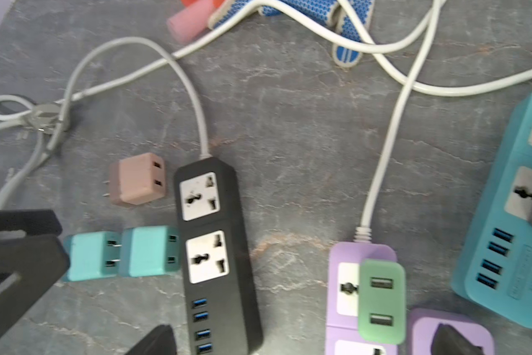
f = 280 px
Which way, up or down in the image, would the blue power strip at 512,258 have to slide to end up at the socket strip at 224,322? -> down
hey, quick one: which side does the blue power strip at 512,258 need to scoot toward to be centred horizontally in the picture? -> left
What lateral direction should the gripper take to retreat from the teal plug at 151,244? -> right
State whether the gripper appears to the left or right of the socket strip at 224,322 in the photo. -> right
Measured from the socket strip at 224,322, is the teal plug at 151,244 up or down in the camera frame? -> up
